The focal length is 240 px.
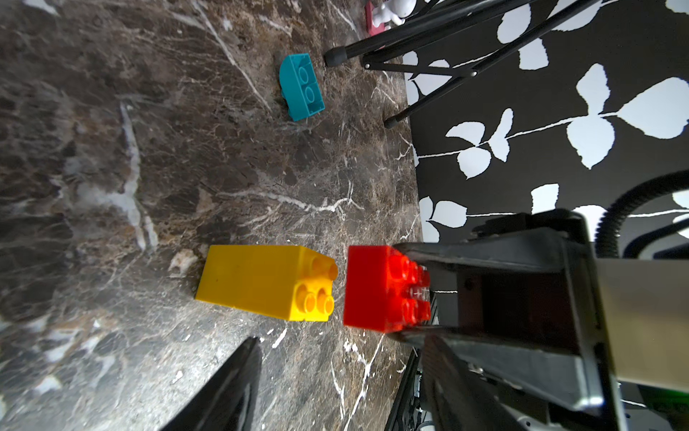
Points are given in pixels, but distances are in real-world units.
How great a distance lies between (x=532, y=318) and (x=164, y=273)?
199 mm

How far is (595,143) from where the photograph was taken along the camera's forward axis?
53.6 centimetres

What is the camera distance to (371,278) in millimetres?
99

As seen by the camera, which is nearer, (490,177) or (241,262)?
(241,262)

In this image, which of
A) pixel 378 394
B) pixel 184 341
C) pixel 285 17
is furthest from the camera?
pixel 378 394

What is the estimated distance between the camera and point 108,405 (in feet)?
0.362

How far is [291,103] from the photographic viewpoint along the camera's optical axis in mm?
221

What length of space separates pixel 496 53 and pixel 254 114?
34.7 centimetres

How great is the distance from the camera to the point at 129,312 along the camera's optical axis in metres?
0.119

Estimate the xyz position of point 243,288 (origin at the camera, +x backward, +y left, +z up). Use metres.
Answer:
(-0.126, 0.049, -0.039)

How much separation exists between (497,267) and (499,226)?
56mm

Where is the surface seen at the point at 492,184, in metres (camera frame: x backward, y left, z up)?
(-0.647, -0.414, 0.063)

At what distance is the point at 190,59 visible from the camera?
0.154 meters

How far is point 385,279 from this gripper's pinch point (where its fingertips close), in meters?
0.031

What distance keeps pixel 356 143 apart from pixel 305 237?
0.173 metres

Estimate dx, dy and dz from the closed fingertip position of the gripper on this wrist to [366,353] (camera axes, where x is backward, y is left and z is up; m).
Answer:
(-0.239, -0.038, -0.136)

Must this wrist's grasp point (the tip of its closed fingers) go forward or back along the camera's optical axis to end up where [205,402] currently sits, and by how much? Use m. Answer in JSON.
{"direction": "back", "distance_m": 0.032}

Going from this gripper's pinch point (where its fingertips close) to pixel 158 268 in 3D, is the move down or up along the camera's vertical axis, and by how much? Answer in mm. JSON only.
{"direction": "up", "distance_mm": 21}

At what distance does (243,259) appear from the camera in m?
0.133

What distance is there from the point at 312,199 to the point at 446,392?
198mm

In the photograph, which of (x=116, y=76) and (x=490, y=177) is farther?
(x=490, y=177)

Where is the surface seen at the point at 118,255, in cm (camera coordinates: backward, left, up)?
(-11.7, 10.7, -2.1)

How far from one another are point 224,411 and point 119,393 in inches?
3.56

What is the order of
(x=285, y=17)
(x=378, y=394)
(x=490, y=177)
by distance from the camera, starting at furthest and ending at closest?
(x=490, y=177), (x=378, y=394), (x=285, y=17)

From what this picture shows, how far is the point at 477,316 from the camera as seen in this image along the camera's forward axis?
0.154 m

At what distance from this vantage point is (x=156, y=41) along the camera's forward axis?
0.138 metres
